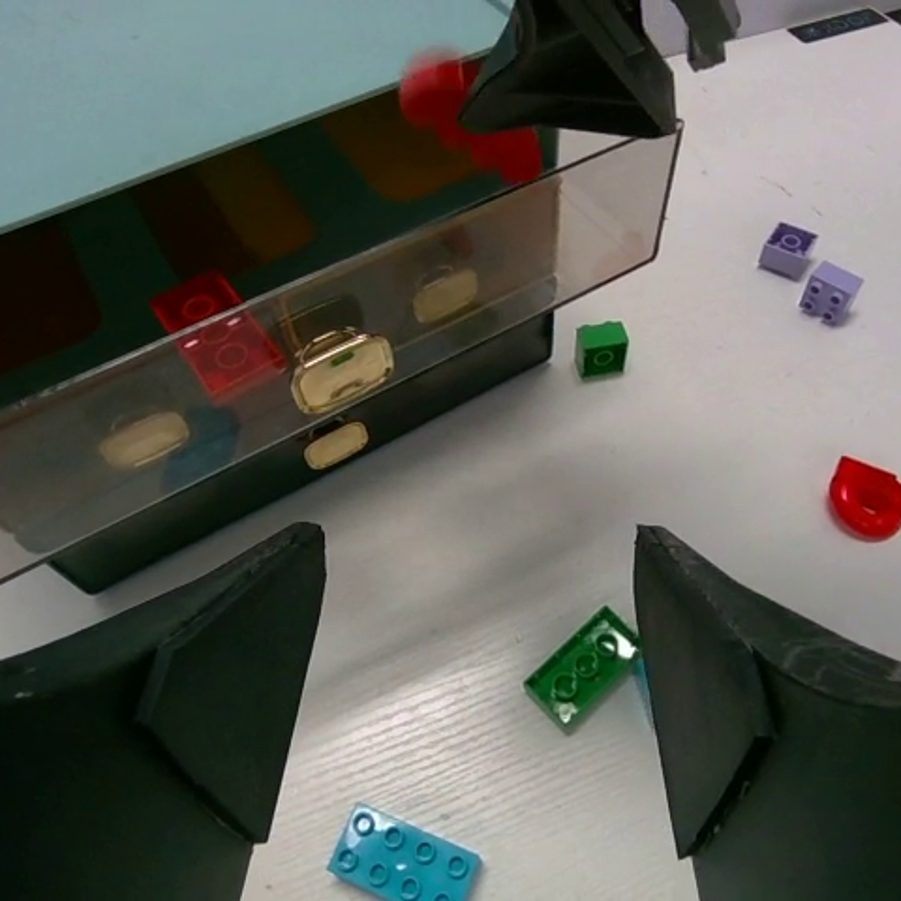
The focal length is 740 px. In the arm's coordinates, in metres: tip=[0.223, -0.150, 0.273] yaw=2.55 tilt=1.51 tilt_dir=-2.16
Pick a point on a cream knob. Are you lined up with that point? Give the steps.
Cream knob: at (340, 368)
Spot straight below the gripper: (493, 803)
Error right in the image ≈ -0.053 m
Error up in the image ≈ 0.106 m
Image right, in the arm's axes = (cos(yaw), sin(yaw)) = (cos(2.55), sin(2.55)) = (-0.830, 0.558)
Image up, in the arm's axes = (-sin(yaw), cos(yaw)) = (-0.558, -0.830)
Move = error right × image right + error up × image up = -0.053 × (-0.830, 0.558) + 0.106 × (-0.558, -0.830) = (-0.015, -0.118) m
Goal = tip + move = (0.223, -0.150) + (-0.015, -0.118) = (0.208, -0.268) m
Length of the move = √((-0.015)² + (-0.118)²) = 0.119 m
Lined up (within 0.02 m)? 0.119 ≥ 0.02, so no
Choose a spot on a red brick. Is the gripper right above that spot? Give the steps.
Red brick: at (216, 342)
Spot straight below the gripper: (493, 803)
Error right in the image ≈ -0.090 m
Error up in the image ≈ 0.098 m
Image right, in the arm's axes = (cos(yaw), sin(yaw)) = (cos(2.55), sin(2.55)) = (-0.830, 0.558)
Image up, in the arm's axes = (-sin(yaw), cos(yaw)) = (-0.558, -0.830)
Move = error right × image right + error up × image up = -0.090 × (-0.830, 0.558) + 0.098 × (-0.558, -0.830) = (0.020, -0.132) m
Goal = tip + move = (0.223, -0.150) + (0.020, -0.132) = (0.243, -0.282) m
Length of the move = √(0.020² + (-0.132)²) = 0.134 m
Lined up (within 0.02 m)? 0.134 ≥ 0.02, so no
